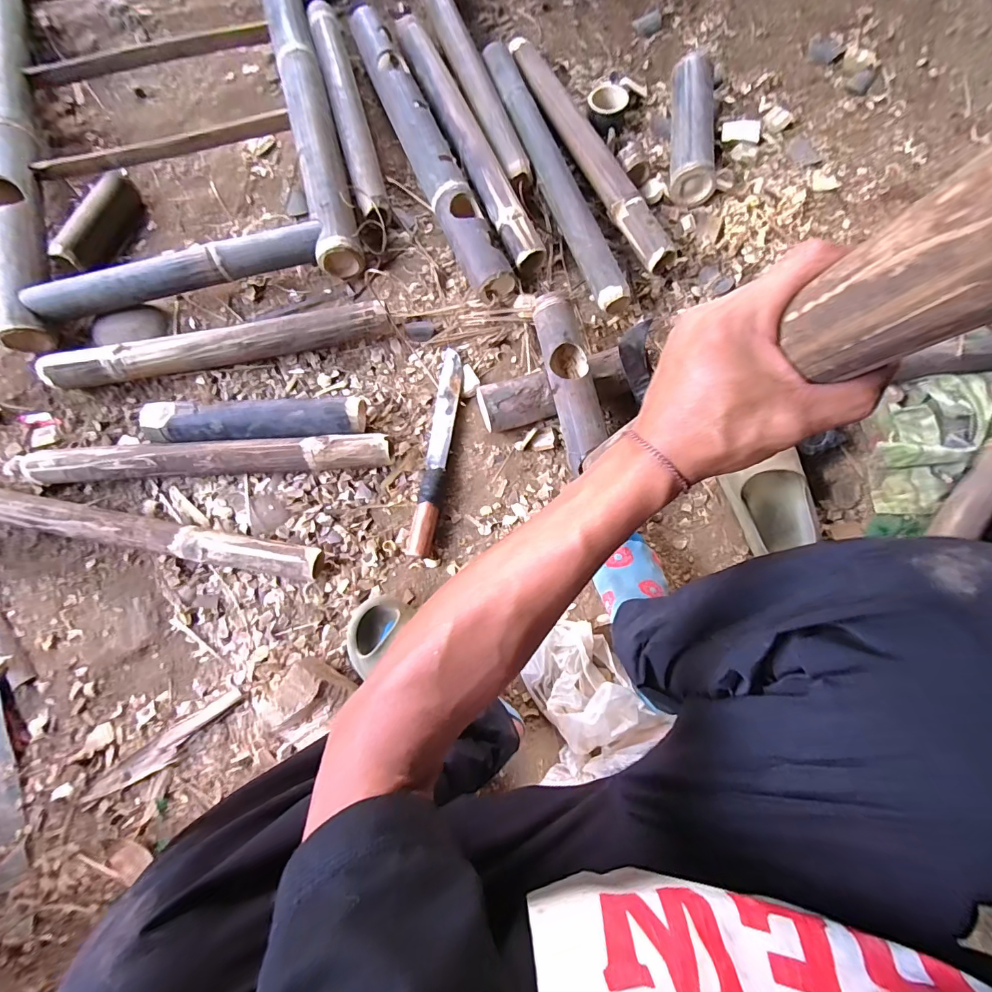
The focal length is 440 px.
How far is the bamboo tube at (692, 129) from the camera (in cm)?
80.3
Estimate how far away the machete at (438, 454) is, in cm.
69.4
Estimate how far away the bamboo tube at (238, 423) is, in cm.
68.6
